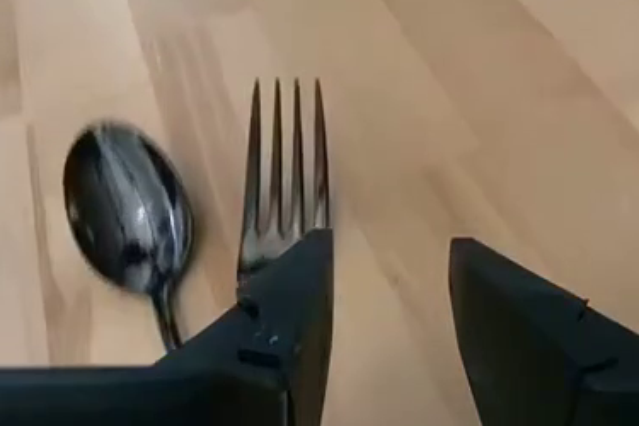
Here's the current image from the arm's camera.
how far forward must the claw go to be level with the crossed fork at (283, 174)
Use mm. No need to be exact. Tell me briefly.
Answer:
Roughly 67 mm ahead of the tips.
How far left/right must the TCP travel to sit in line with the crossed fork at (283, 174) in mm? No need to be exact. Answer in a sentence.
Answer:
My estimate is 31 mm to the left.
